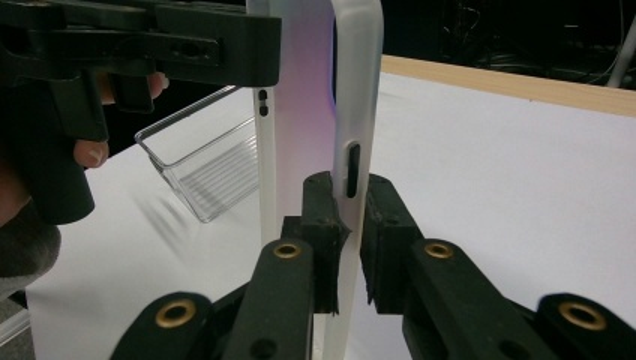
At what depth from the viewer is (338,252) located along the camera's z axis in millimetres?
78

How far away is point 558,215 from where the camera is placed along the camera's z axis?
0.245 meters

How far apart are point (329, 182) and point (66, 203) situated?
0.143 meters

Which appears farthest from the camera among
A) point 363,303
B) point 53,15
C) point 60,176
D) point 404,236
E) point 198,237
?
point 198,237

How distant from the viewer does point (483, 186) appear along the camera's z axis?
282mm

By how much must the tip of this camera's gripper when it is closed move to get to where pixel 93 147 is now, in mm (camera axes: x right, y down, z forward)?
(-117, -22, 45)

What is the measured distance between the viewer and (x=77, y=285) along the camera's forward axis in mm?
290

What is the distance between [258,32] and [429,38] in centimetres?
162.5

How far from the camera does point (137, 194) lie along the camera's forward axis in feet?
1.249

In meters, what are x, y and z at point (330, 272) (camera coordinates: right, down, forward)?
(0.003, 0.022, 0.078)

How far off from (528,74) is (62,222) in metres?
1.926

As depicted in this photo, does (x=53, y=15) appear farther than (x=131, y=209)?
No

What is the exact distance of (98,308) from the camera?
26.7cm

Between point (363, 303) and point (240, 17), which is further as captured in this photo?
point (363, 303)

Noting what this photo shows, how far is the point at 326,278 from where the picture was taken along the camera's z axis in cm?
7.9

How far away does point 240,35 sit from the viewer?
4.17 inches

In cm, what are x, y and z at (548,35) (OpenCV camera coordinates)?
(100.3, -62.7, 140.2)

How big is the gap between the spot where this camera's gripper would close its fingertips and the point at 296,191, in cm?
4.2

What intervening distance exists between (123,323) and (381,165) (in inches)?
10.31

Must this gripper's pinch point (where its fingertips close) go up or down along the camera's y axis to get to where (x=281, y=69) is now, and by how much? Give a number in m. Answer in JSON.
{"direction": "up", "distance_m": 0.044}

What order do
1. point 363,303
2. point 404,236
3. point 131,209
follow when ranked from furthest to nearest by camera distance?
point 131,209 → point 363,303 → point 404,236

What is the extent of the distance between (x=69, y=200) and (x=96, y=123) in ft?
0.201

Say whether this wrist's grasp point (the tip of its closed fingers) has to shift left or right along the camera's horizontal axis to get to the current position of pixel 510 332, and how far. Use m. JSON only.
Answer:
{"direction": "right", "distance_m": 0.021}

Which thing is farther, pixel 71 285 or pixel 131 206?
pixel 131 206

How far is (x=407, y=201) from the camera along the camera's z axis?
28.7cm

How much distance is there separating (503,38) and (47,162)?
1.989m

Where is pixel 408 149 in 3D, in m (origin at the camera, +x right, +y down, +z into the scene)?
(0.096, -0.032, 0.342)
